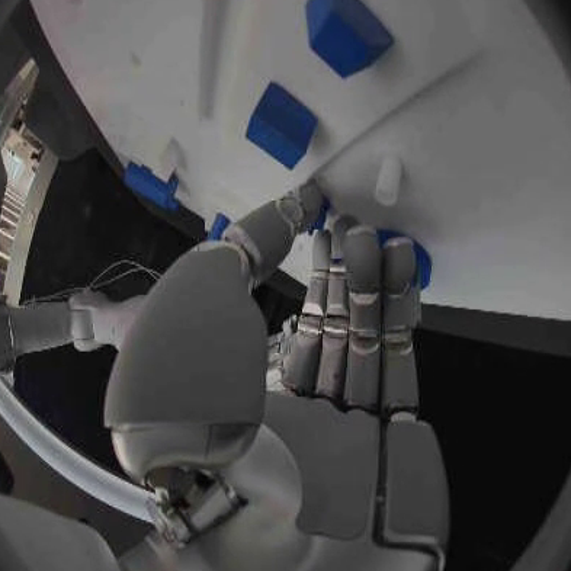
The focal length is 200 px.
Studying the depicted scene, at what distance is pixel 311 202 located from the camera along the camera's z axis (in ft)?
0.325

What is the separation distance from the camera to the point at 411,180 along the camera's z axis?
72 mm

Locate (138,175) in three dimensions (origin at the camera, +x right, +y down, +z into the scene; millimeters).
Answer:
(-159, -97, 164)

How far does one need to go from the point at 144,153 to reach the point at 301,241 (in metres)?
0.170

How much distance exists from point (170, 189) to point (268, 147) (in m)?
0.176

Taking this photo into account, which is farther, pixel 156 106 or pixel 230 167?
pixel 230 167

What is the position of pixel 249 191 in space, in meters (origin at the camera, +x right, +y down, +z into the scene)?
(-0.028, -0.059, 0.144)

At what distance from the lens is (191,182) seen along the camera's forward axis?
180 millimetres

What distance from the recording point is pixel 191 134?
0.357 ft

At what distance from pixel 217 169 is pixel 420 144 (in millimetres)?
137

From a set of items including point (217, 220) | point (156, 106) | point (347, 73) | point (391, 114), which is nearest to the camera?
point (347, 73)

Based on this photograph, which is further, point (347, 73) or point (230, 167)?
point (230, 167)

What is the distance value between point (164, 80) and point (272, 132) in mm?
70

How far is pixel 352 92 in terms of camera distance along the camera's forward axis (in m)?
0.048

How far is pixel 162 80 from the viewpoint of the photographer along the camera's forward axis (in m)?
0.065

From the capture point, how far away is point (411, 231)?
9.9cm

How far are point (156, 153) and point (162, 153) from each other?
20mm

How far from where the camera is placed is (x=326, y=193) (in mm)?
111

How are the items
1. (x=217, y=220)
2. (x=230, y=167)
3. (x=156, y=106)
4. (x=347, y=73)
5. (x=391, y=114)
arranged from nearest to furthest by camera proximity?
1. (x=347, y=73)
2. (x=391, y=114)
3. (x=156, y=106)
4. (x=230, y=167)
5. (x=217, y=220)

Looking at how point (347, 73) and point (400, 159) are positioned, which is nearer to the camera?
point (347, 73)

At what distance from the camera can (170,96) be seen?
74mm

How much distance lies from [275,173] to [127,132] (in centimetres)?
13.5

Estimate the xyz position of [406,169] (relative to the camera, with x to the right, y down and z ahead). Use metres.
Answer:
(0.052, -0.039, 0.069)
